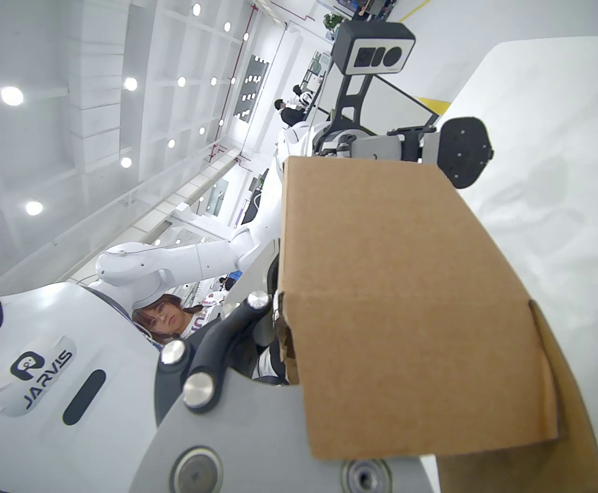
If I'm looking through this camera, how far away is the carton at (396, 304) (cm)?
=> Somewhere near 6.4 centimetres.
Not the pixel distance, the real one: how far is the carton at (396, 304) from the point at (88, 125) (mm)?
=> That's roughly 5247 millimetres.
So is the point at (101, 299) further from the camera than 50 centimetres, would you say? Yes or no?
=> No.
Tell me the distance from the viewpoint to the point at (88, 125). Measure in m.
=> Maybe 3.541 metres.
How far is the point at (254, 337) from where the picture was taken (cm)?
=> About 7.9 centimetres.
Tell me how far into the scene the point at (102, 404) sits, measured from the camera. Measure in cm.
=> 27.3 centimetres.
